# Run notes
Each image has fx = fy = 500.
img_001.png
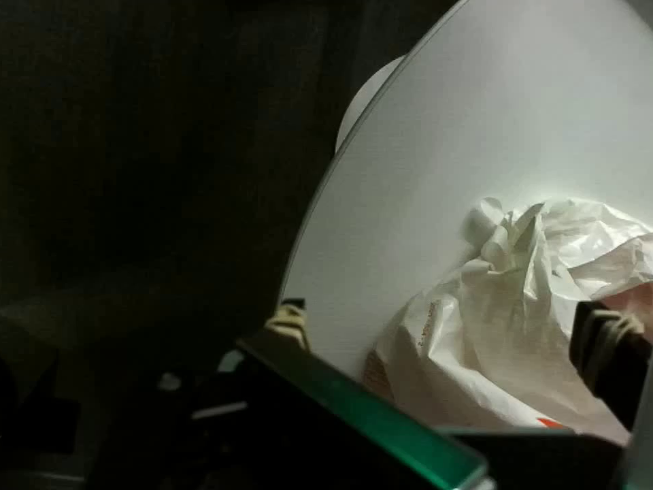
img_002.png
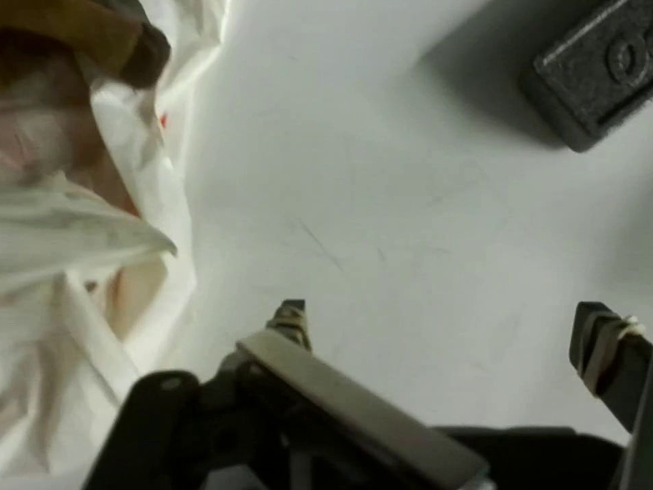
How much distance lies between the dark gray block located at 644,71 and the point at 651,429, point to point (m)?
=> 0.192
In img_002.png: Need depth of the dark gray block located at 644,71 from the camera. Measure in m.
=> 0.216
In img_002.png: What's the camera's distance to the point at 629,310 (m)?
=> 0.239
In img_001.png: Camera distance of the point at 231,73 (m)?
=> 1.157
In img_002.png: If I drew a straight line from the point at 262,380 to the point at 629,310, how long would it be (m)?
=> 0.209
